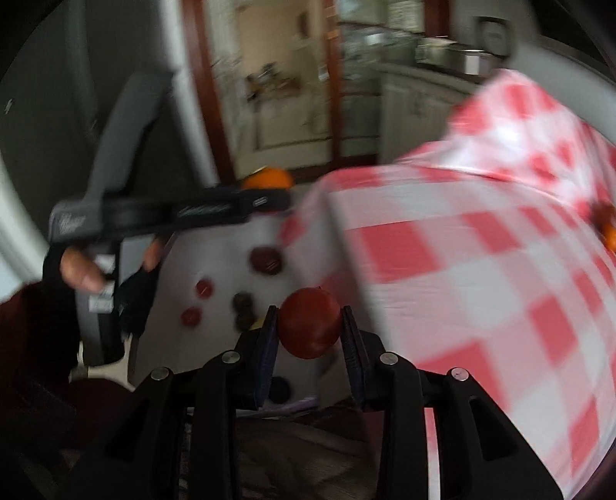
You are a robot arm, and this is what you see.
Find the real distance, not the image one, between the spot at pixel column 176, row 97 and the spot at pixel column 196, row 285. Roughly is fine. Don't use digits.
One hundred twenty-two centimetres
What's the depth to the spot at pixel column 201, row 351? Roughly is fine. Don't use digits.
Thirty-four centimetres
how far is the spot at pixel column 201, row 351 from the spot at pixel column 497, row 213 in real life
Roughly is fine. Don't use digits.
Forty-six centimetres
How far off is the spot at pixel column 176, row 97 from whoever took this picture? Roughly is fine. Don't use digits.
Ninety-seven centimetres
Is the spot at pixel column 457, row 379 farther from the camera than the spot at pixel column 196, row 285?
No
